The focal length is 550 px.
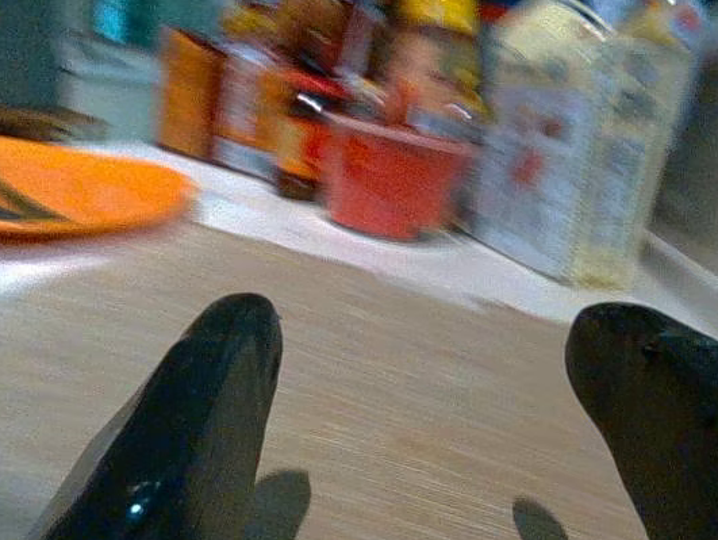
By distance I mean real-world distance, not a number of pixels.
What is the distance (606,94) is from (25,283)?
1.199 ft

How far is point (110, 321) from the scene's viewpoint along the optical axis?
0.714ft

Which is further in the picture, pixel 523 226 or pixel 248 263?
pixel 523 226

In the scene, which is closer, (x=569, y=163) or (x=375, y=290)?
(x=375, y=290)

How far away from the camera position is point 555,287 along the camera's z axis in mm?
408

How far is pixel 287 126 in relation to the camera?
493mm

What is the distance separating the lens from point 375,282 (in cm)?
33.0

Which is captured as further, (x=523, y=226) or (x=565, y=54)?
(x=523, y=226)

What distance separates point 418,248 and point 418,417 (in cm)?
25.2

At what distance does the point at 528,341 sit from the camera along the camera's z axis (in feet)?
0.945

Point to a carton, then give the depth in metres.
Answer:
[567, 182], 0.409 metres

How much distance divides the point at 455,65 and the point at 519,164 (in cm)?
10.8

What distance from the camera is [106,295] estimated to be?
0.237 m

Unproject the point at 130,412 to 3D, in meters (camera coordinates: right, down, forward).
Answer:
(-0.027, 0.017, 0.066)

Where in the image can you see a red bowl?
(394, 176)

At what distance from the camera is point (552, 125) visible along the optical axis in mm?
416

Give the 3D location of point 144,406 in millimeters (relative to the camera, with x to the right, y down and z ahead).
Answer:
(-25, 16, 65)

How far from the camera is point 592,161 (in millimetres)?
388

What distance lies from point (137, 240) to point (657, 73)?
0.359 m
